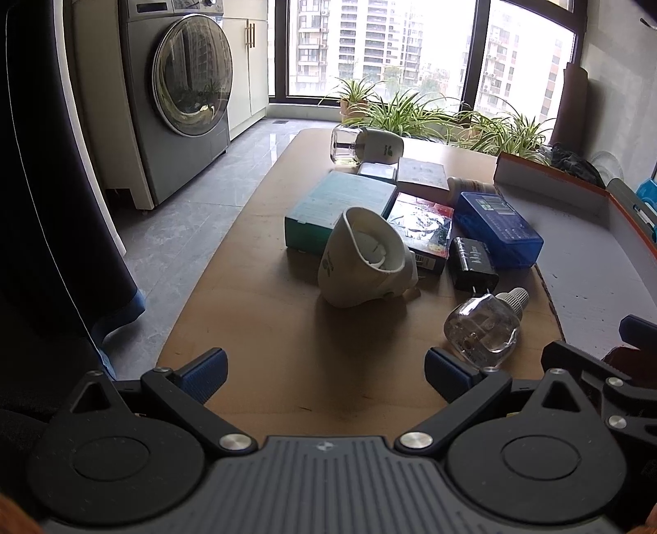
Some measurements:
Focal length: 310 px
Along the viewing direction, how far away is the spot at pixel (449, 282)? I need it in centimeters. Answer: 22.9 centimeters
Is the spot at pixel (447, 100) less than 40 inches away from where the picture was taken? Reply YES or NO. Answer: NO
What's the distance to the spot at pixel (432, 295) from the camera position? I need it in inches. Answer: 8.7 inches
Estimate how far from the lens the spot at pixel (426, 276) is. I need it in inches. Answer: 9.2 inches
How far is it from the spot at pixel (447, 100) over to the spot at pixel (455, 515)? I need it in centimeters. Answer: 207.8 centimeters
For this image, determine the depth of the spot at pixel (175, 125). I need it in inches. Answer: 33.1 inches
